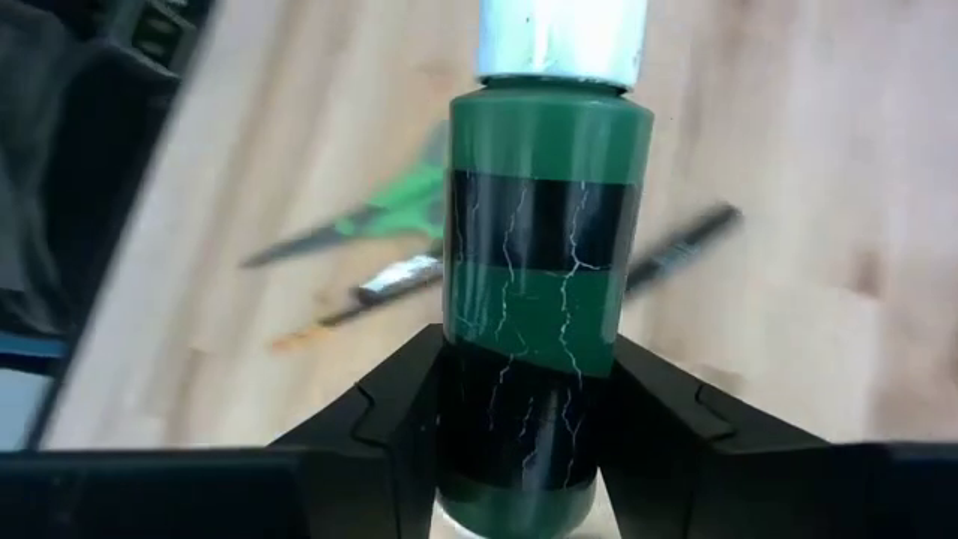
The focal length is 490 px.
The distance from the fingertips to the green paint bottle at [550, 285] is 3.7 cm.
